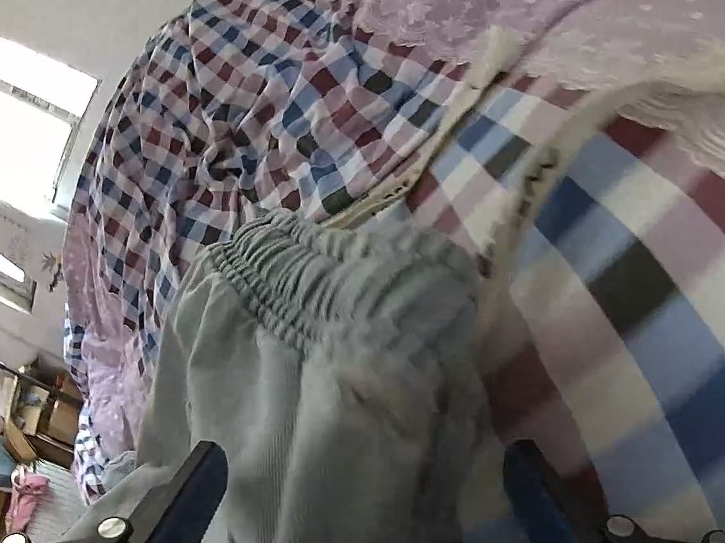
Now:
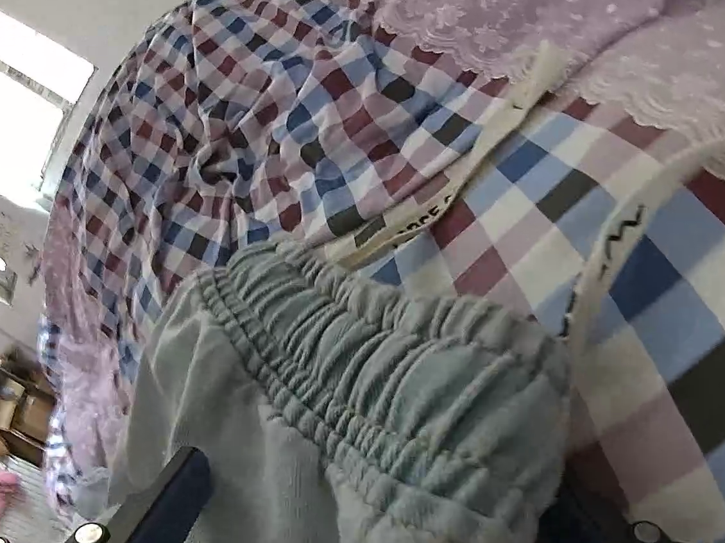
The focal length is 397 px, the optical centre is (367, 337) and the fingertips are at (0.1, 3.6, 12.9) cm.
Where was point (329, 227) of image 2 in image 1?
[324, 207]
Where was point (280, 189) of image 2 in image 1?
[281, 179]
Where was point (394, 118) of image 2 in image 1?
[376, 108]
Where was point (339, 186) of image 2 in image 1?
[331, 172]
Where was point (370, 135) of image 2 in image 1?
[356, 125]
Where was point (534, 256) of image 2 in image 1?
[481, 209]
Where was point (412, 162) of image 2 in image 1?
[392, 145]
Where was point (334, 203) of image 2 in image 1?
[327, 186]
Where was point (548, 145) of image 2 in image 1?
[496, 116]
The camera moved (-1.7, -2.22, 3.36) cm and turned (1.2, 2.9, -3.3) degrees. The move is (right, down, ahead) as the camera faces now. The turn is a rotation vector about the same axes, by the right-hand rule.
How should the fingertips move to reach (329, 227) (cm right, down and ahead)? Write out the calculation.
In image 1: (324, 207)
Lens distortion: small
With the camera's turn undone = (324, 207) rotated by (-1.2, -2.9, 3.3) degrees = (311, 213)
Shift in x = 311 - 329 = -18 px
Pixels from centre = 311 - 367 = -56 px
Depth = (focal length * move right - pixels from centre * move ahead) / shift = (397 * (-1.7) - (-56) * 3.36) / (-18) = (-674.9 - (-188.16)) / (-18) = -486.74 / (-18) = 27.0 cm
Right of the camera ~ -2.7 cm
Down from the camera ~ -7.7 cm
Offset = (right, down, depth) - fingertips = (-2.7, -7.7, 27.0) - (0.1, 3.6, 12.9) = (-2.8, -11.3, 14.1) cm
Between the fingers? no
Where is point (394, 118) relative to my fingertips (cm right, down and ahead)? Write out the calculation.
In image 1: (376, 108)
Lens distortion: noticeable, but triangulation still works here
With the camera's turn undone = (376, 108) rotated by (-1.2, -2.9, 3.3) degrees = (369, 119)
Shift in x = 369 - 394 = -25 px
Pixels from centre = 369 - 367 = 2 px
Depth = (focal length * move right - pixels from centre * move ahead) / shift = (397 * (-1.7) - 2 * 3.36) / (-25) = (-674.9 - 6.72) / (-25) = -681.62 / (-25) = 27.3 cm
Right of the camera ~ 2.2 cm
Down from the camera ~ -17.0 cm
Offset = (right, down, depth) - fingertips = (2.2, -17.0, 27.3) - (0.1, 3.6, 12.9) = (2.1, -20.6, 14.4) cm
Between the fingers? no
